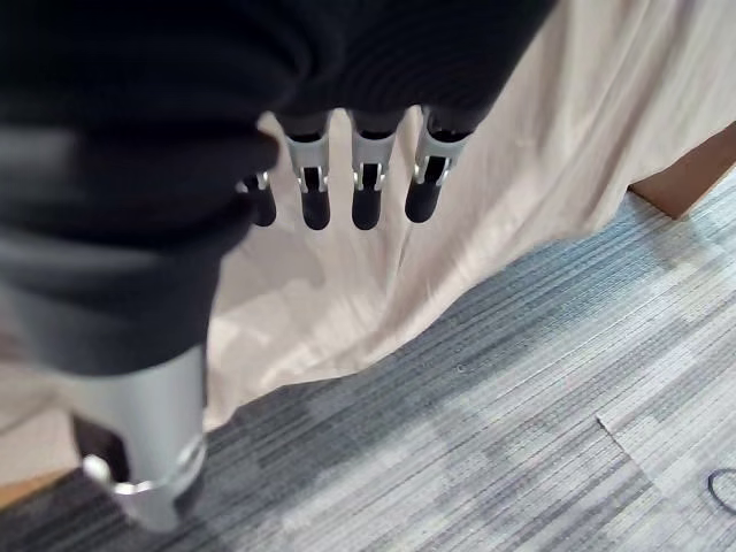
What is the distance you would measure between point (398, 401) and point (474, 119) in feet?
1.677

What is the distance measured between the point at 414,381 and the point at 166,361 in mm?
541

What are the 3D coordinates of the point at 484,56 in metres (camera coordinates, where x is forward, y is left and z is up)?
(0.069, -0.024, 0.046)

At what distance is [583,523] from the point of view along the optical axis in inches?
19.02

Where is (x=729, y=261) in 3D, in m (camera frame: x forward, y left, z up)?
(0.736, -0.762, 0.072)

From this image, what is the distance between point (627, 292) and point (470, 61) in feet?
2.582

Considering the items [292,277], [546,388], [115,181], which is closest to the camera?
[115,181]

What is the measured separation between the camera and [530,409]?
560 millimetres

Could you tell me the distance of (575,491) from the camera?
0.503m

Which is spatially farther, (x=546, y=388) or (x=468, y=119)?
(x=546, y=388)

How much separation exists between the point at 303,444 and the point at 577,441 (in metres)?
0.408

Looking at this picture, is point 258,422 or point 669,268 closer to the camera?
point 258,422

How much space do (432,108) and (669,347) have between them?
0.770 metres

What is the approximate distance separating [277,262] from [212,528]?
0.434 m

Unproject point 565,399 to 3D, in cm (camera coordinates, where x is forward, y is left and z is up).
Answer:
(57.1, -32.5, -16.3)

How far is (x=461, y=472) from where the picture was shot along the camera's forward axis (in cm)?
51.1

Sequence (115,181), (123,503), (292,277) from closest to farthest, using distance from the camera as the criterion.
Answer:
(115,181) → (123,503) → (292,277)

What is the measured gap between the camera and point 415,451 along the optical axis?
1.716 ft

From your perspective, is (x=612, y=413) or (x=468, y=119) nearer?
(x=468, y=119)

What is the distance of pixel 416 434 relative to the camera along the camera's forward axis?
536 millimetres

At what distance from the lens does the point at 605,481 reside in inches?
20.16

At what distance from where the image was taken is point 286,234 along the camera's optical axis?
8.34 inches

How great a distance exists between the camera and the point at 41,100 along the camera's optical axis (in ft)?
0.139
